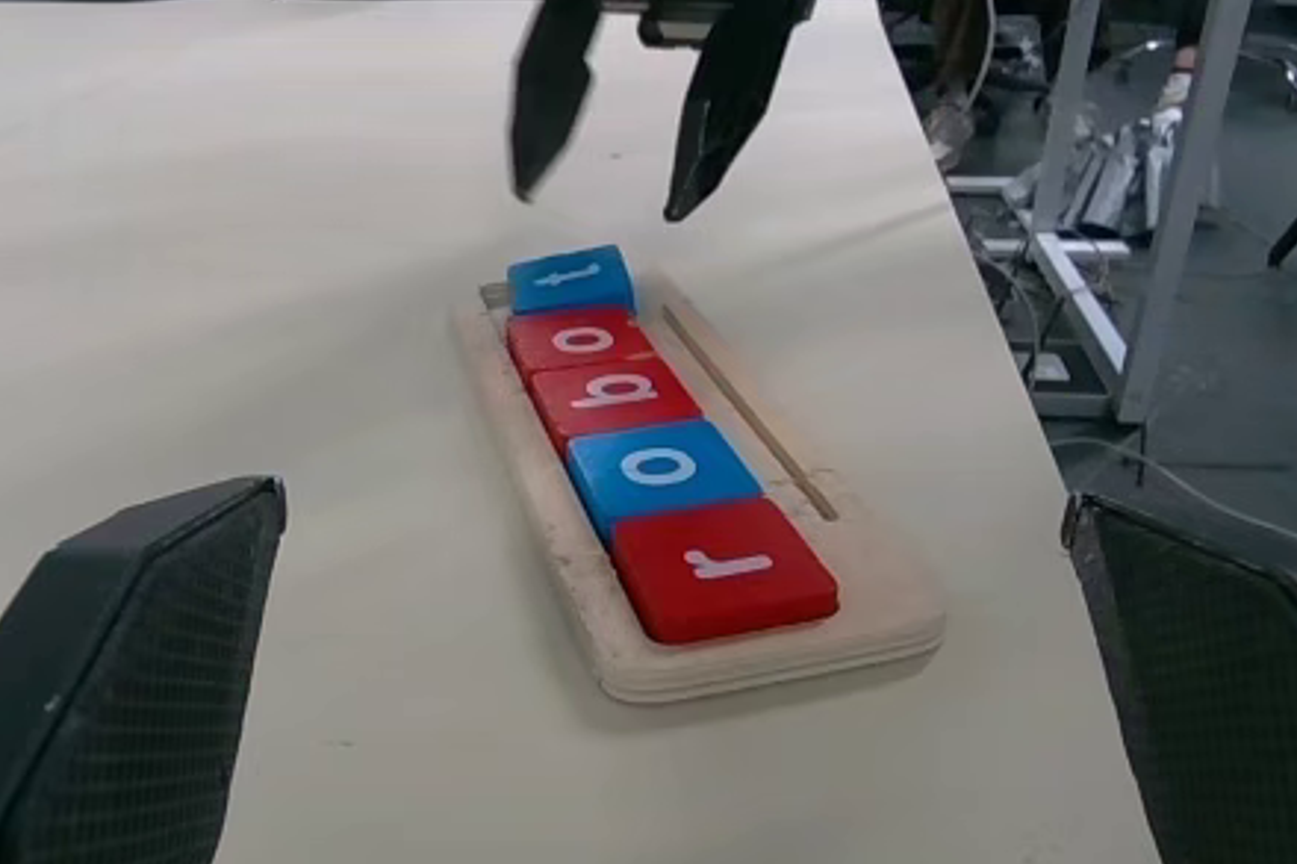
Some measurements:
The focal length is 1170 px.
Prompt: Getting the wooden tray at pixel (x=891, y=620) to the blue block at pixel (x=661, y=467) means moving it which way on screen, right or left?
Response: left

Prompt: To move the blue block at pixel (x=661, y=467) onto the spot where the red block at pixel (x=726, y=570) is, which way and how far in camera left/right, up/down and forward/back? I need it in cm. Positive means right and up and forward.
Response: (0.9, -1.7, -2.9)

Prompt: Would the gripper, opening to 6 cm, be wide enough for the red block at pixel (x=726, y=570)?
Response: Yes.

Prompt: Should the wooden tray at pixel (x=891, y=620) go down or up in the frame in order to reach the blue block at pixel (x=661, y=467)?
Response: up

